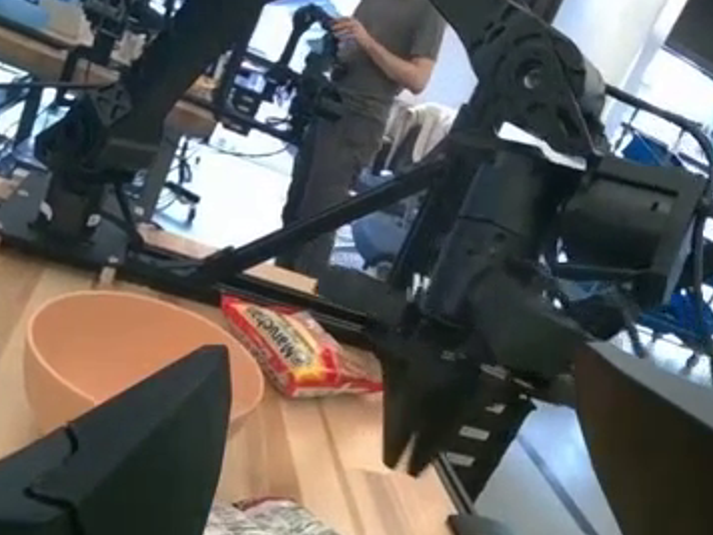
Prompt: What's the distance to the point at 327,509 from the camera position?
Response: 0.462 meters.

Prompt: What's the distance to the point at 675,229 from the camera position?
Response: 0.349 meters.

Prompt: What's the distance to the point at 187,207 from the camera position?
Response: 3.329 meters.

Prompt: What's the distance to the point at 241,215 from the camera position?
Response: 3.488 meters.

Prompt: What's the distance to the point at 25,469 from the camera position?
Response: 0.064 meters.

Prompt: What's the distance to the point at 9,317 from the camera position?
Response: 0.513 meters.

Prompt: Estimate how far from the lens the point at 633,253 is.
Response: 0.359 meters.

Prompt: How much is the distance from the point at 327,509 to the point at 633,253?
Response: 0.271 meters.

